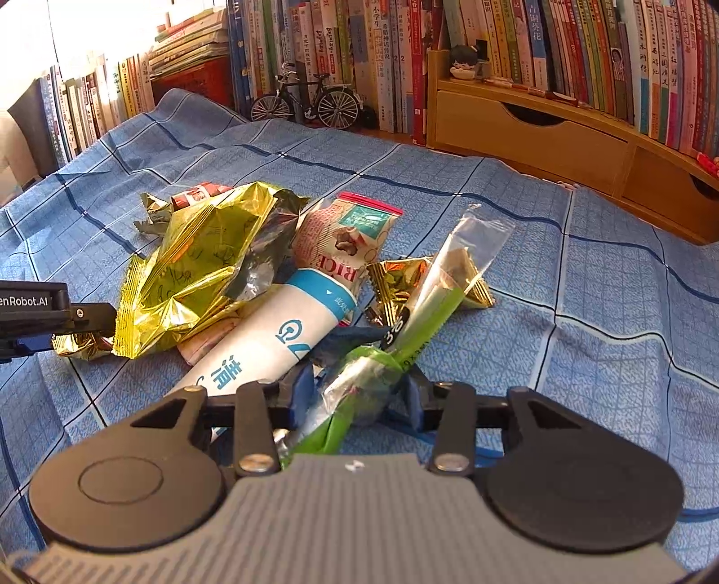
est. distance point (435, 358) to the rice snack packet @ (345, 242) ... 83 mm
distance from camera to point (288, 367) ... 147 mm
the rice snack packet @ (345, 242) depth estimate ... 194 mm
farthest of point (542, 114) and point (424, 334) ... point (542, 114)
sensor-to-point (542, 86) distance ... 317 mm
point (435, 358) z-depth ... 172 mm
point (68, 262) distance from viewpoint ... 276 mm
